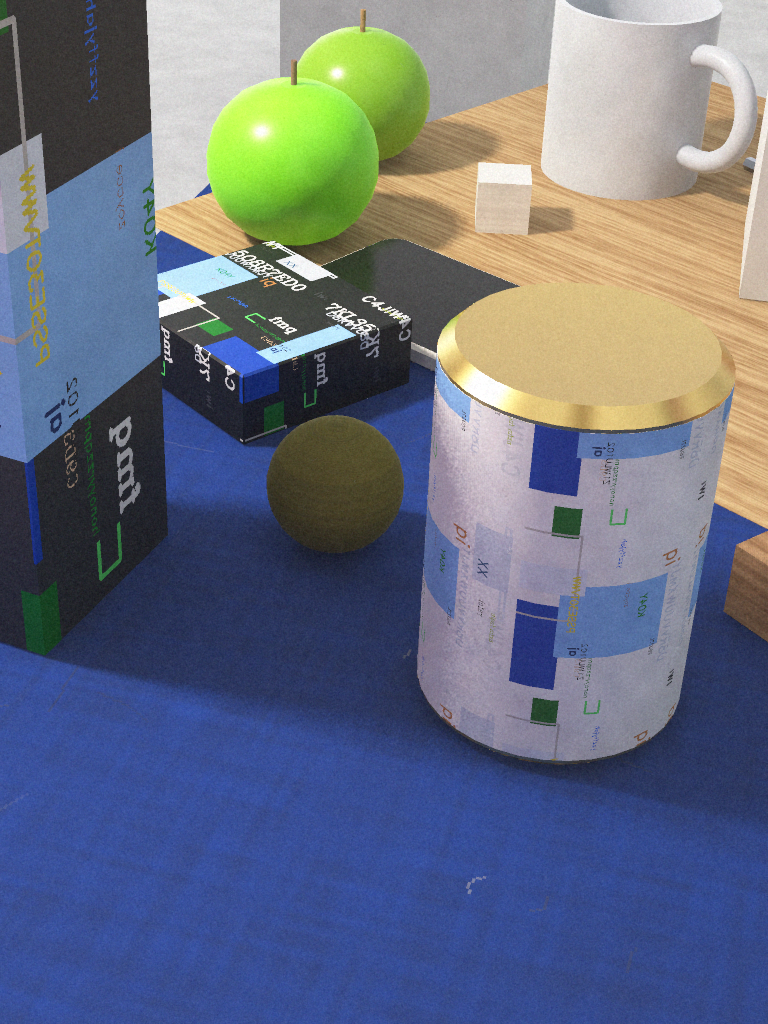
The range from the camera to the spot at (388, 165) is 79.5 centimetres.
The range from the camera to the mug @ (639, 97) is 74.3 centimetres.
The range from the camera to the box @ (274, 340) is 57.9 centimetres.
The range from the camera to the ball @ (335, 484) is 49.2 centimetres.
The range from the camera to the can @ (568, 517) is 39.3 centimetres.
